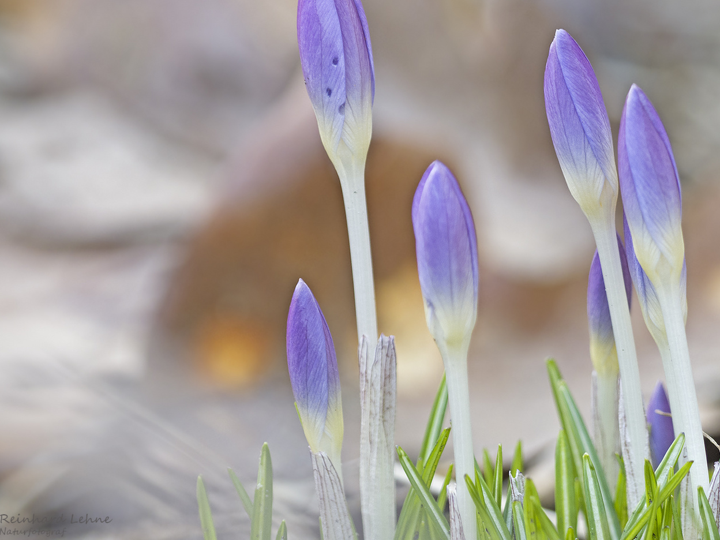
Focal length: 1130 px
the crocus bud tip @ [445, 254] grasp width - 9 millimeters
the crocus bud tip @ [445, 254] length estimate - 28 millimeters
the slender white stalk @ [370, 386] distance from viewpoint - 187 millimeters
